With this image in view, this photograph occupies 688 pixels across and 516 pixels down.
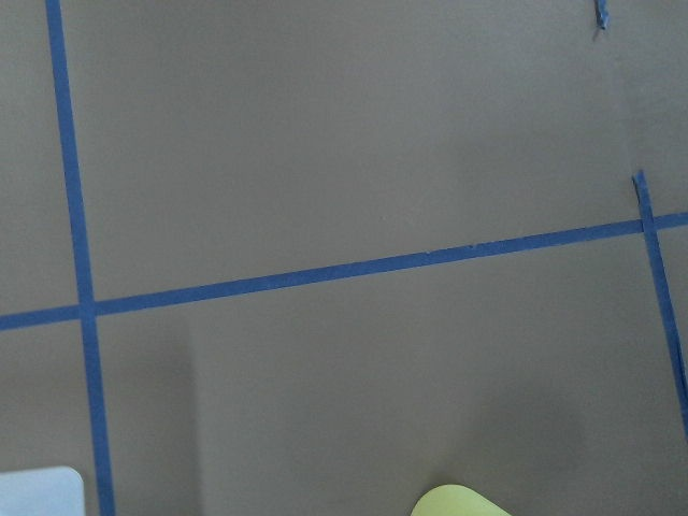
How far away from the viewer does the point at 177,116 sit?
0.348 metres

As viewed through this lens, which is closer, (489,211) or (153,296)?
(153,296)

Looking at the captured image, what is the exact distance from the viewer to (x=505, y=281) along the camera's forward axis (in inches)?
13.98

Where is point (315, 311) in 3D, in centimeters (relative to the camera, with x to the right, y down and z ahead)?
(-2.0, 3.4, 34.3)

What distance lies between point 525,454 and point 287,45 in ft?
1.089

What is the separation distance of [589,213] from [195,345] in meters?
0.294

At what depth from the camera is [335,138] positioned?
13.97 inches

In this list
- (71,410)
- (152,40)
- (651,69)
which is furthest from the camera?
(651,69)

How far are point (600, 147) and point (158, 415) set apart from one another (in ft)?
1.196

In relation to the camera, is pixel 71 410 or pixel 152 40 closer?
pixel 71 410

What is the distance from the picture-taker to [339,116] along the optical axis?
0.356 metres

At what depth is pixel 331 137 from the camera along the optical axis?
0.355 meters

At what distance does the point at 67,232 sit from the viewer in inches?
13.19

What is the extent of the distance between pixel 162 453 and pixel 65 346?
3.74 inches

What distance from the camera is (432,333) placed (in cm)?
34.8

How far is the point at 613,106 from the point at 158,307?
35.9 cm

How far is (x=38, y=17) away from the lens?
347mm

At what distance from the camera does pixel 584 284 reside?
14.14 inches

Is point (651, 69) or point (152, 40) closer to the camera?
point (152, 40)

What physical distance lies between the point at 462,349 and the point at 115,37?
327 mm

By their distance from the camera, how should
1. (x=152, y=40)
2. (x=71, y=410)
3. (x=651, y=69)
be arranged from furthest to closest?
1. (x=651, y=69)
2. (x=152, y=40)
3. (x=71, y=410)

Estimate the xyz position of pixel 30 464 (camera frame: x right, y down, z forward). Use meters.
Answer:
(-0.202, 0.131, 0.319)

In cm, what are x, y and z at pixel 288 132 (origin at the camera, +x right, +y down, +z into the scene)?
(-3.9, -9.0, 35.3)
